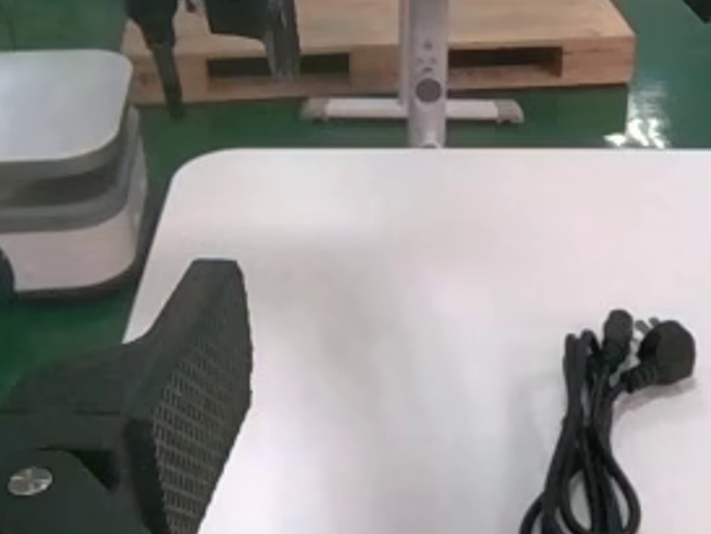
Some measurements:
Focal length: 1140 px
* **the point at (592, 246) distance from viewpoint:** 82 cm
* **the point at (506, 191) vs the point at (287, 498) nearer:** The point at (287, 498)
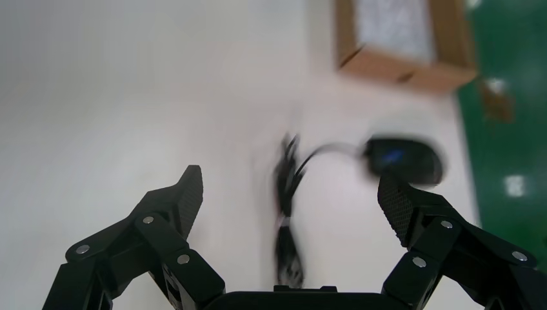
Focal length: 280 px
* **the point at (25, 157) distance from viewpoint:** 26 cm
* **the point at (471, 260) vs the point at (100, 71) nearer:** The point at (471, 260)
